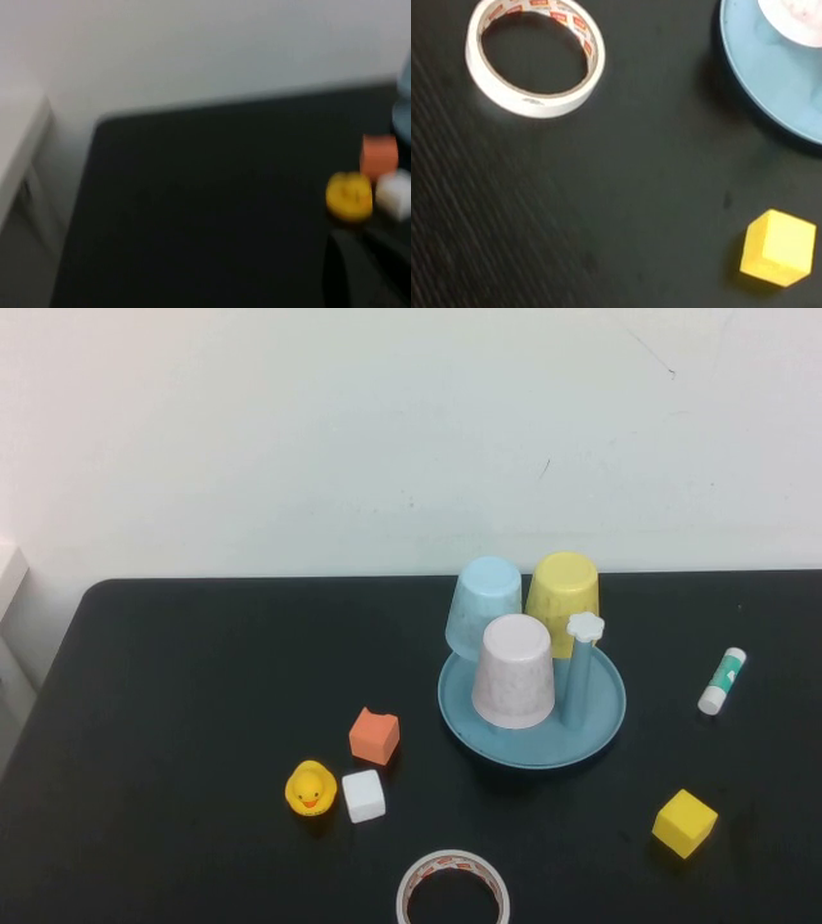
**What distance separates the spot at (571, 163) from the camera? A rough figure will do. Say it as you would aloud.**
four hundred eighty-six millimetres

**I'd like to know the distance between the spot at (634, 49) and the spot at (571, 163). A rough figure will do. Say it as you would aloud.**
one hundred three millimetres

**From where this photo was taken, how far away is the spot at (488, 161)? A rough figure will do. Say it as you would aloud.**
four hundred seventy-two millimetres

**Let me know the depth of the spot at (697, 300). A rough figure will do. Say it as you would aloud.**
four hundred seventy-two millimetres

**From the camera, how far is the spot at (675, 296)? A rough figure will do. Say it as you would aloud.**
four hundred sixty-nine millimetres

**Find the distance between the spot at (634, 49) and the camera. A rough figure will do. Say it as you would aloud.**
five hundred thirty-seven millimetres

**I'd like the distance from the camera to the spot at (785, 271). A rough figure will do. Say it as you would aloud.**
four hundred seventy-four millimetres

